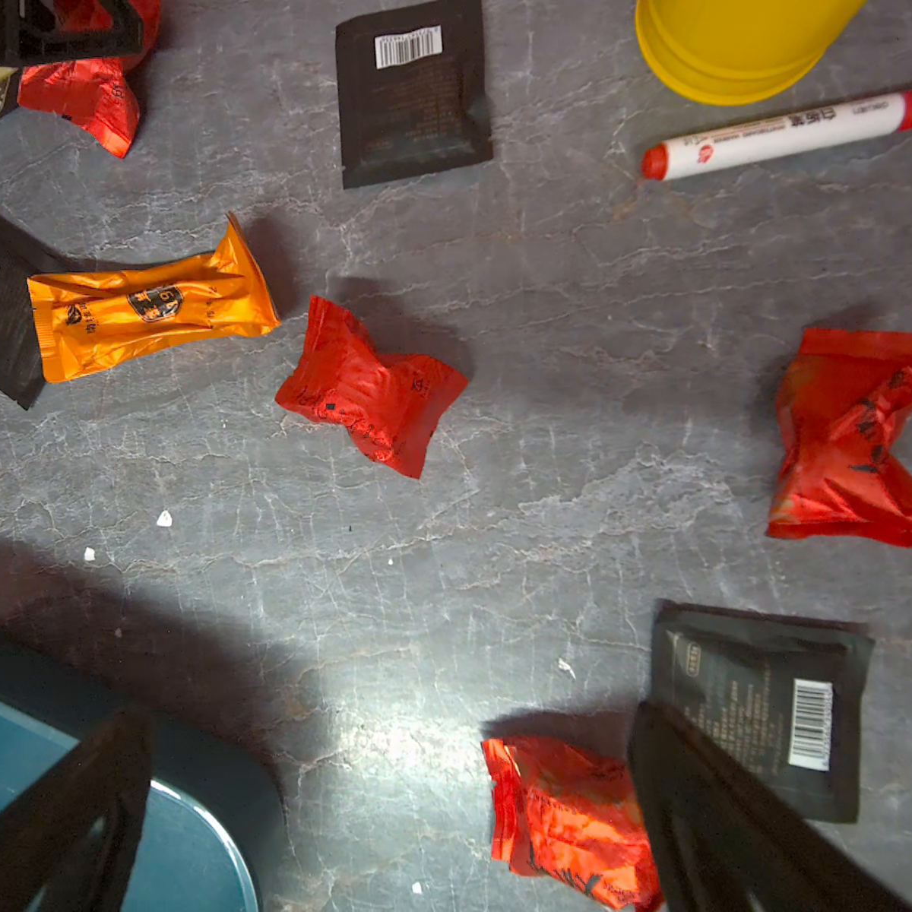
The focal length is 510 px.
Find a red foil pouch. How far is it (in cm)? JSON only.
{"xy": [857, 381], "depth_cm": 21.1}
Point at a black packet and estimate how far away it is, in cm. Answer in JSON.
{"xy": [761, 679], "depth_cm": 23.1}
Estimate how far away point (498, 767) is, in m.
0.240
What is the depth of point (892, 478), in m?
0.199
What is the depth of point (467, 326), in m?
0.267
